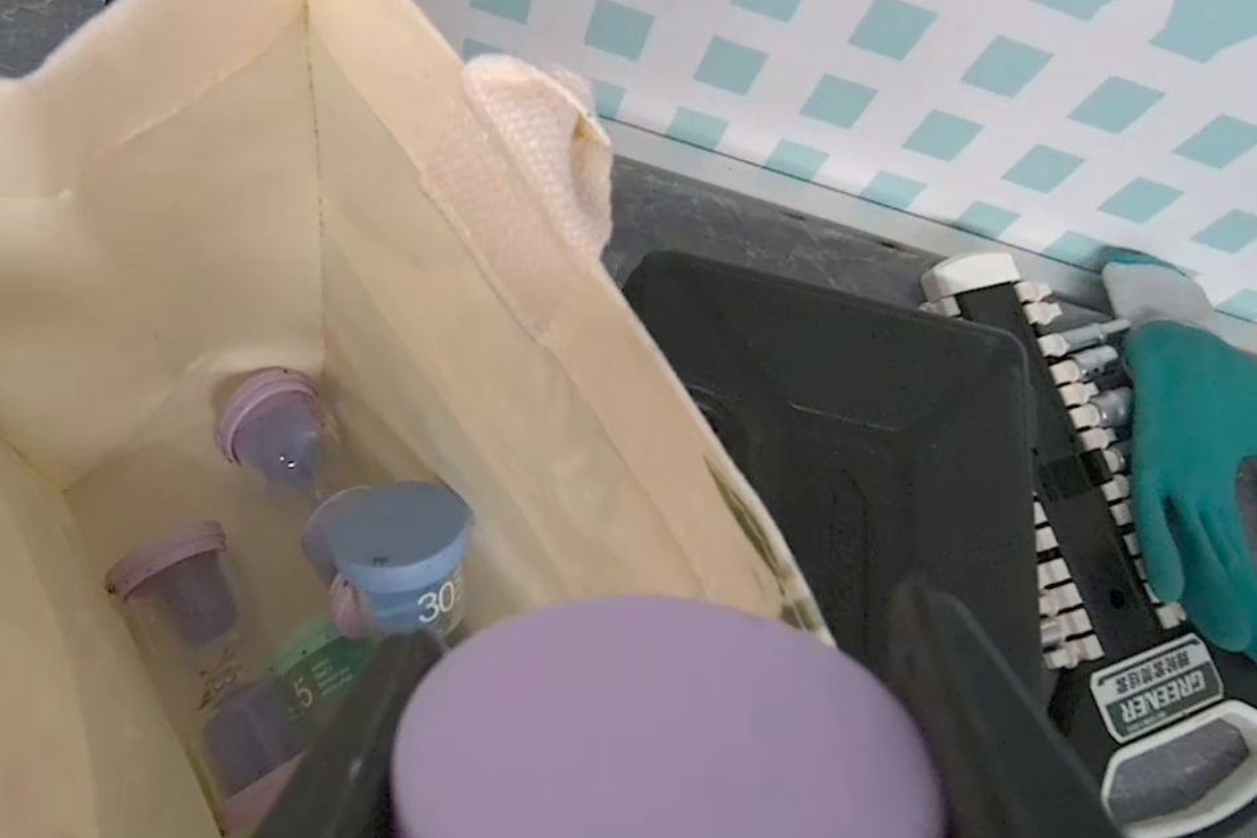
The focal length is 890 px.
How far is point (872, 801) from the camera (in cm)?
7.4
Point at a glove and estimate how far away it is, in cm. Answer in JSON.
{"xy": [1207, 403], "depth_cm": 46.9}
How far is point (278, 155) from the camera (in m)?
0.208
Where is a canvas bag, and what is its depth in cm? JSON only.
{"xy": [121, 187], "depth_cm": 18.7}
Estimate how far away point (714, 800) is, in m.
0.074
